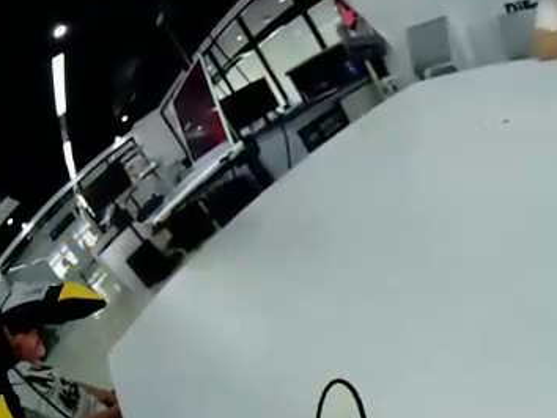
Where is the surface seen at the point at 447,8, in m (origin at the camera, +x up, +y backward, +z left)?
(1.446, -1.780, -1.012)

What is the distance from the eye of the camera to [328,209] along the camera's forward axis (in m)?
0.442

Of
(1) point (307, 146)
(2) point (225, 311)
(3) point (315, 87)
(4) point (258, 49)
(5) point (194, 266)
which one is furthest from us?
(4) point (258, 49)

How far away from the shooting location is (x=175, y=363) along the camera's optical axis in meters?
0.337

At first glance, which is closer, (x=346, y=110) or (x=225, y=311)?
(x=225, y=311)

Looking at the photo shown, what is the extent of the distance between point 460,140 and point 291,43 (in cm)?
380.2

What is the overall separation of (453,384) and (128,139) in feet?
19.925

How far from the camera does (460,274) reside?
0.205 m

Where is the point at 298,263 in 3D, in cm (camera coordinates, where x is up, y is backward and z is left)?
(-5.9, -36.0, -2.1)

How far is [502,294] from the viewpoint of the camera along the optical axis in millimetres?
167

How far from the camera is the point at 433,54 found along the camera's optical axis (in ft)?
6.330

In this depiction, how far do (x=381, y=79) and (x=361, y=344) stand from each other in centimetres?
253.0

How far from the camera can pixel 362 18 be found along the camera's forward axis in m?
2.198

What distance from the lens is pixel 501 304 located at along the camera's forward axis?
0.532 feet

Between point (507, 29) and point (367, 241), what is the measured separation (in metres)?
2.291

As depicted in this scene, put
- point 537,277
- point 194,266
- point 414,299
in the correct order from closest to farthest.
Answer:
point 537,277
point 414,299
point 194,266

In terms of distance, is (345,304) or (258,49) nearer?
(345,304)

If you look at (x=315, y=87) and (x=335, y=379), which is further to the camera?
(x=315, y=87)

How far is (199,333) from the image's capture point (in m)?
0.361

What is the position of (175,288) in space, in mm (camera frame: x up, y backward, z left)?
(-129, -555, 185)

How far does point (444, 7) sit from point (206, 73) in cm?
195.8

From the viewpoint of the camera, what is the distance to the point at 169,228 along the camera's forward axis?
155.29 inches

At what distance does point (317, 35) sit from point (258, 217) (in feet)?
11.454
